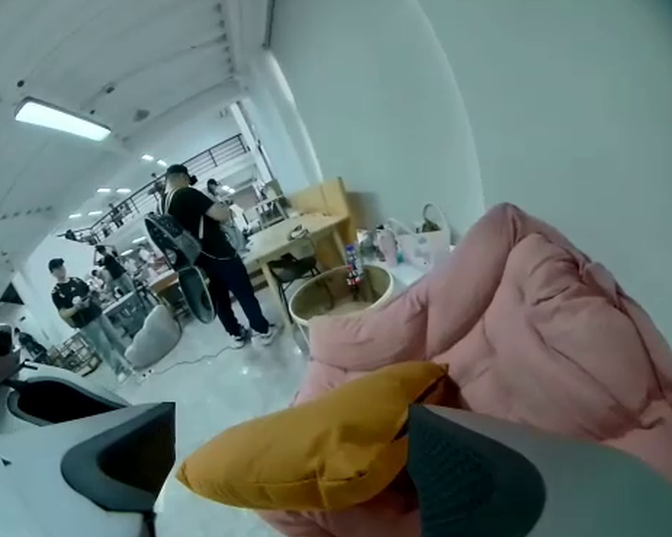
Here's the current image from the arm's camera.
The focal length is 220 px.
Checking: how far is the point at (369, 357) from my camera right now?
roughly 63.4 centimetres

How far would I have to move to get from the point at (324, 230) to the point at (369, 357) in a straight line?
roughly 106.5 centimetres

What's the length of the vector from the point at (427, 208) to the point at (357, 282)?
roughly 56.0 centimetres

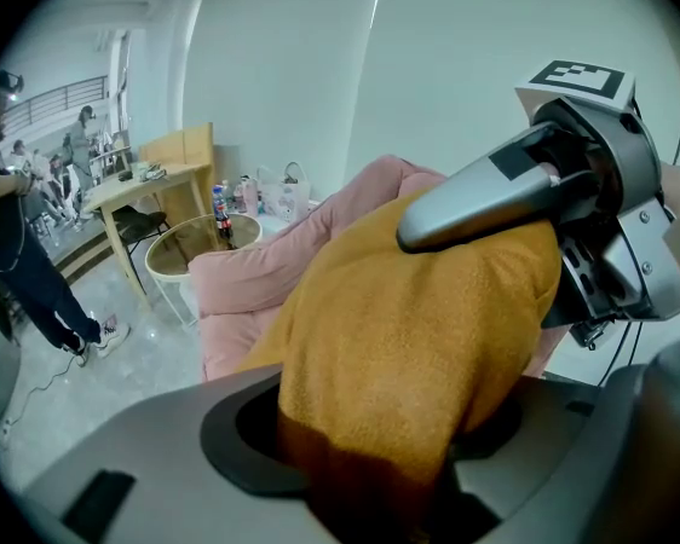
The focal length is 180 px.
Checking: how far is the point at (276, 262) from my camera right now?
roughly 49.0 centimetres

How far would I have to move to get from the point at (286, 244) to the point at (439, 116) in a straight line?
roughly 78.8 centimetres

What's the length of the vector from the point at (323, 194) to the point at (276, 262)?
roughly 74.6 centimetres

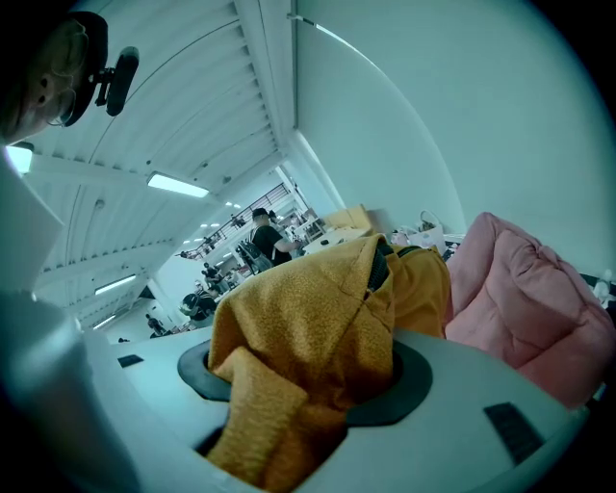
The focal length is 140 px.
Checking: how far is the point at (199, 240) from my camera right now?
roughly 430.4 centimetres

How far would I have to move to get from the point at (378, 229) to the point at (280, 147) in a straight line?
roughly 256.7 centimetres

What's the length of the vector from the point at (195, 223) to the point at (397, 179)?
roughly 423.6 centimetres

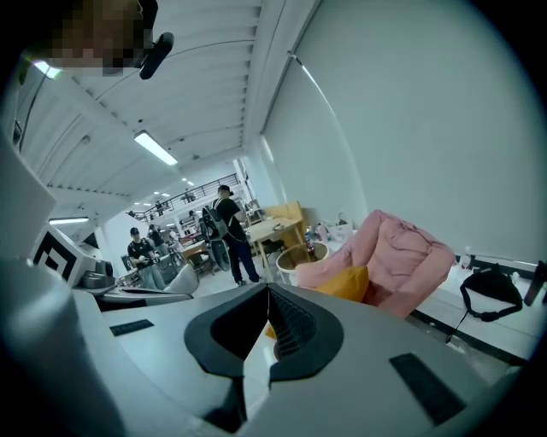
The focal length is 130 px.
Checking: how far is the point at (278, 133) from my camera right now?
roughly 188.2 centimetres

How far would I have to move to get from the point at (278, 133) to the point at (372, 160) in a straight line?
roughly 160.7 centimetres

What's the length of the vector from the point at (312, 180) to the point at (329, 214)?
roughly 49.8 centimetres

